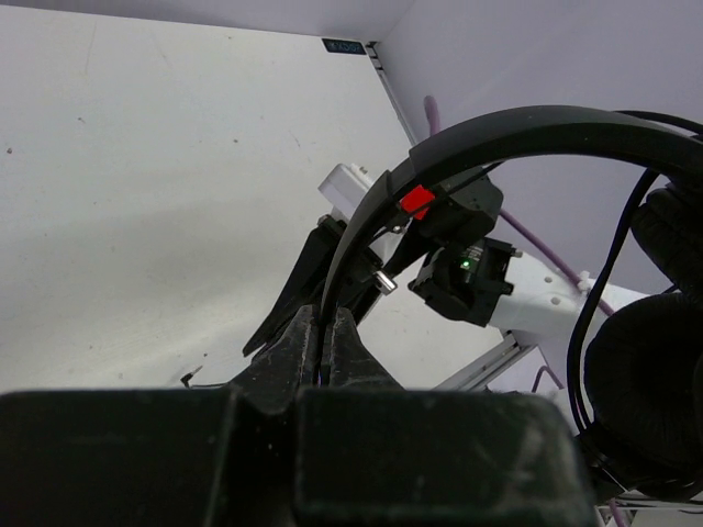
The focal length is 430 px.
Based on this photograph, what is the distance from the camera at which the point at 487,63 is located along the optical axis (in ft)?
2.644

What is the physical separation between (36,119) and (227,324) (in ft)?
1.124

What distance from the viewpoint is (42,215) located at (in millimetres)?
490

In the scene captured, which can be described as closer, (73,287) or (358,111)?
(73,287)

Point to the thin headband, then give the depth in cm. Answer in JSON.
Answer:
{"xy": [516, 126], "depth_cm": 9.6}

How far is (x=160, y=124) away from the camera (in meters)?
0.608

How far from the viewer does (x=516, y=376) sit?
82.9 cm

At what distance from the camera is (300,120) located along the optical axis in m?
0.753

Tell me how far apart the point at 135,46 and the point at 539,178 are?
0.705 m

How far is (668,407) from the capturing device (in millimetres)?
156

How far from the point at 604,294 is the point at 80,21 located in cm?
73.2

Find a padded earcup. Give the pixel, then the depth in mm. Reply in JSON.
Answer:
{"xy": [654, 395], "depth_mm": 160}

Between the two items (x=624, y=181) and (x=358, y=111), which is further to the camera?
(x=358, y=111)

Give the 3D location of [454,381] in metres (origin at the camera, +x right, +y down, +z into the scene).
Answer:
(0.192, 0.197, 0.745)

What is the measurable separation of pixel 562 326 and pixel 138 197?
20.34 inches

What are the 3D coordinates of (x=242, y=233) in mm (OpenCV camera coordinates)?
(-145, -49, 621)

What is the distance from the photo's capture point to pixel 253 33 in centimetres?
76.1

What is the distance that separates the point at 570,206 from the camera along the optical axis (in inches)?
30.05

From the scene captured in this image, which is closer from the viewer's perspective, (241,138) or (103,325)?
(103,325)
